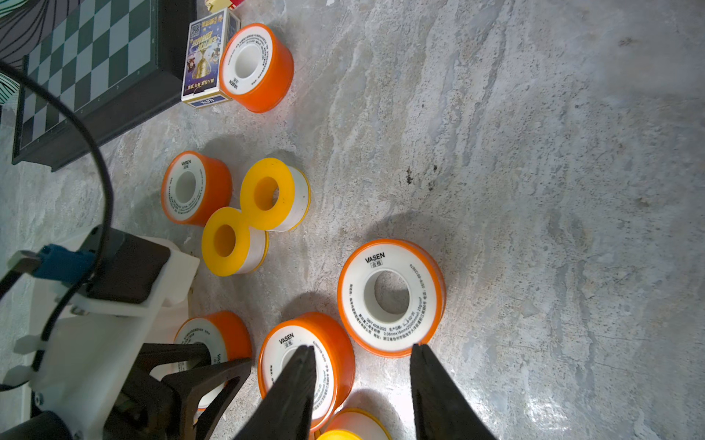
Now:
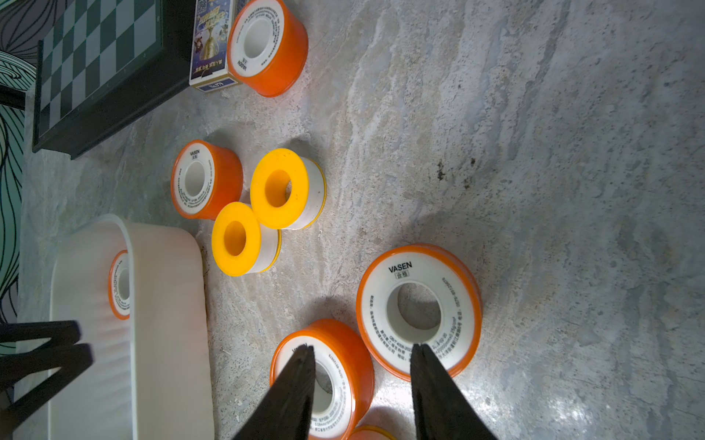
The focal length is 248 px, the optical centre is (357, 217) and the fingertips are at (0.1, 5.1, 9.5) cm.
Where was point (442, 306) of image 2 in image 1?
[410, 289]
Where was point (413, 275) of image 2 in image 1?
[386, 264]
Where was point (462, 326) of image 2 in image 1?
[427, 304]
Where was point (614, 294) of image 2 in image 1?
[547, 272]
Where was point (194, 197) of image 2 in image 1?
[185, 204]
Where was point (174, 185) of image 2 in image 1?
[165, 193]
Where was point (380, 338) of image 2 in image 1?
[358, 321]
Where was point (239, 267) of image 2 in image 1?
[228, 268]
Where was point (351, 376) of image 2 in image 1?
[334, 361]
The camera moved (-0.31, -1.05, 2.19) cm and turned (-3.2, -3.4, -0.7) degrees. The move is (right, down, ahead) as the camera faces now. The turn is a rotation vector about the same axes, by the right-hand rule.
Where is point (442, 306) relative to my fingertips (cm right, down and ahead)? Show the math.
Match in image 1: (410, 289)
Lens distortion: small
Corrected for the turn = (410, 289) rotated by (3.2, 3.4, 0.7) degrees = (424, 276)
Shift in y = 276 − 306 = -30 px
Pixels from centre = 276 − 217 = 59 px
Depth = (focal length × move down − pixels from centre × move ahead) / shift = (248 × (-1.05) − 59 × 2.19) / (-30) = (-260.4 − 129.21) / (-30) = -389.61 / (-30) = 13.0 cm
Right of the camera ≈ 4.5 cm
Down from the camera ≈ 4.4 cm
Offset = (right, down, depth) − fingertips = (4.5, 4.4, 13.0) − (0.1, 5.1, 9.5) = (4.4, -0.7, 3.5) cm
Would the fingertips close on that exact spot? no
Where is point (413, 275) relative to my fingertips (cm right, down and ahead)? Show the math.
Match in image 1: (386, 264)
Lens distortion: small
Corrected for the turn = (386, 264) rotated by (3.2, 3.4, 0.7) degrees = (400, 251)
Shift in y = 251 − 275 = -24 px
Pixels from centre = 251 − 217 = 34 px
Depth = (focal length × move down − pixels from centre × move ahead) / shift = (248 × (-1.05) − 34 × 2.19) / (-24) = (-260.4 − 74.46) / (-24) = -334.86 / (-24) = 14.0 cm
Right of the camera ≈ 3.2 cm
Down from the camera ≈ 3.1 cm
Offset = (right, down, depth) − fingertips = (3.2, 3.1, 14.0) − (0.1, 5.1, 9.5) = (3.1, -2.0, 4.5) cm
Would the fingertips close on that exact spot? no
